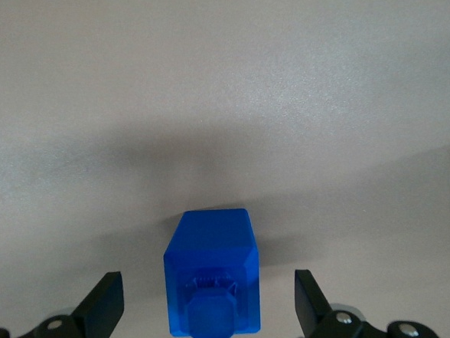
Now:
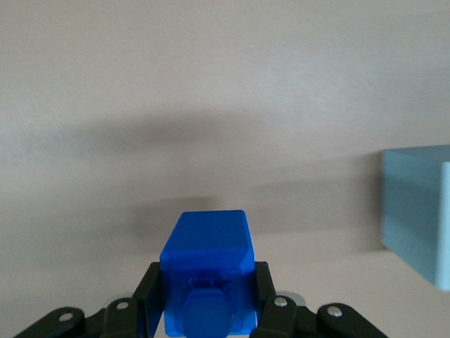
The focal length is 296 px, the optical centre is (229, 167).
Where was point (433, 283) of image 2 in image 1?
out of view
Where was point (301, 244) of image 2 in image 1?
[394, 268]
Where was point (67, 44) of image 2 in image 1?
[71, 39]
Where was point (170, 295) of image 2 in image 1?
moved
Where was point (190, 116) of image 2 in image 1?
[238, 115]
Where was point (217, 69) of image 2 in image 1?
[268, 51]
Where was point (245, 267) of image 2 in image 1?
moved
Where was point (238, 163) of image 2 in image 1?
[305, 171]
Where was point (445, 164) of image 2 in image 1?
out of view
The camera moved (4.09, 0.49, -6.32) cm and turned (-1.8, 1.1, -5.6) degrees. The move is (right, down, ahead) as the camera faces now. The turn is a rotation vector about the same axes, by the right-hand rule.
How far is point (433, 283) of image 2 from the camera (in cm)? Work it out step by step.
Same point in image 1: out of view, so can't triangulate
Depth by eye ~ 20.6 cm
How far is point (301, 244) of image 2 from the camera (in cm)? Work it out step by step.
Same point in image 1: (394, 268)
Lens distortion: small
With the camera's turn undone = (394, 268) rotated by (1.8, -1.1, 5.6) degrees = (375, 272)
Parallax in x = 375 - 301 = 74 px
Pixels from centre = 375 - 229 = 146 px
Depth = (focal length * move right - pixels from centre * move ahead) / parallax = (296 * 4.09 - 146 * (-6.32)) / 74 = (1210.64 - (-922.72)) / 74 = 2133.36 / 74 = 28.8 cm
